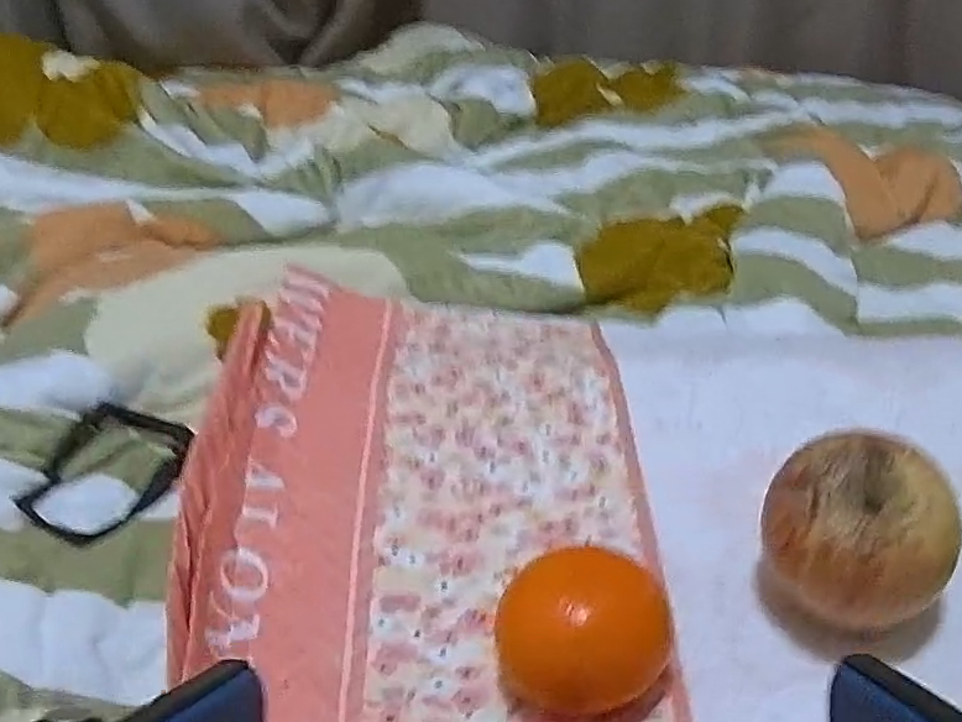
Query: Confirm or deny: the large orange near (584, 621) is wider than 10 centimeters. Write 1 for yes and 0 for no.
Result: 0
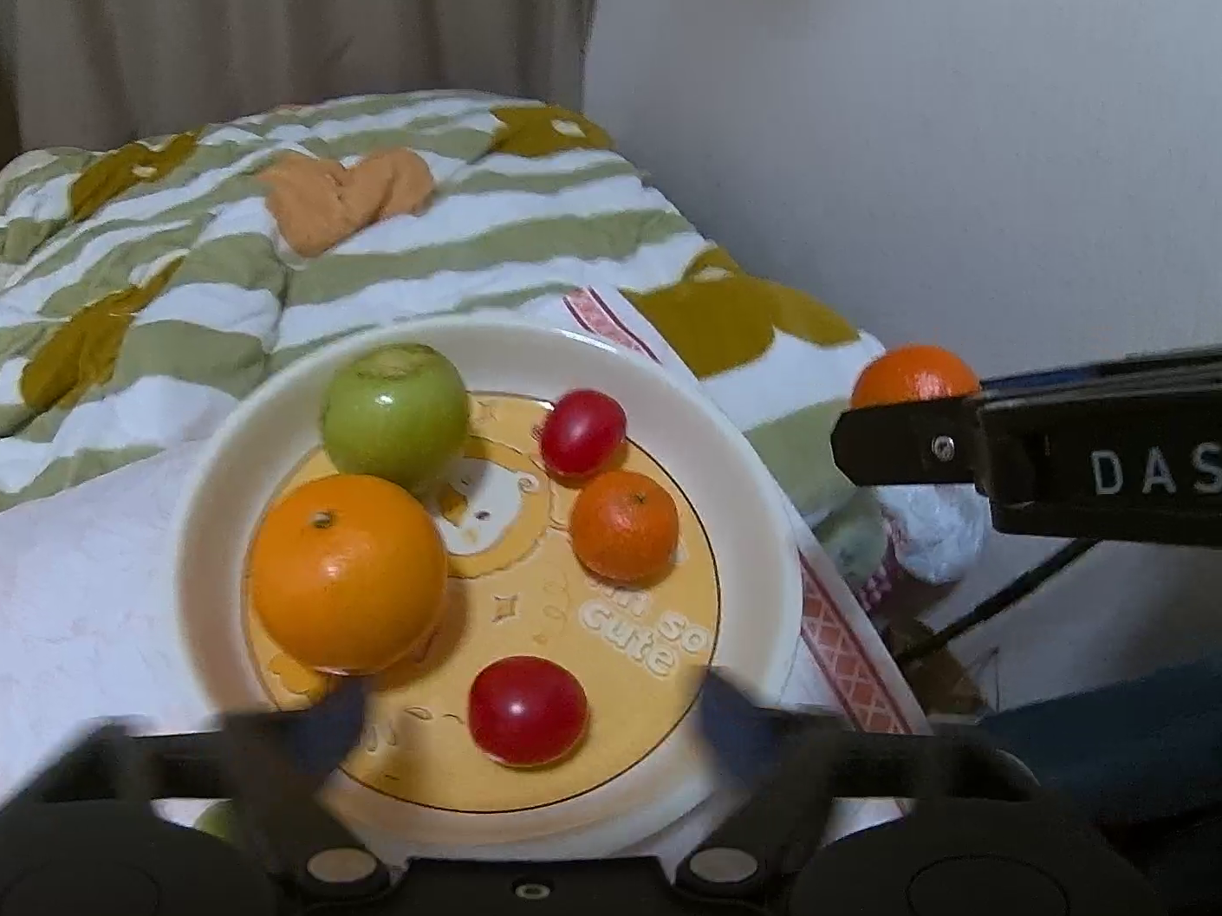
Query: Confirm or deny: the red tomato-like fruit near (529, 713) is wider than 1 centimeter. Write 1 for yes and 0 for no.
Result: 1
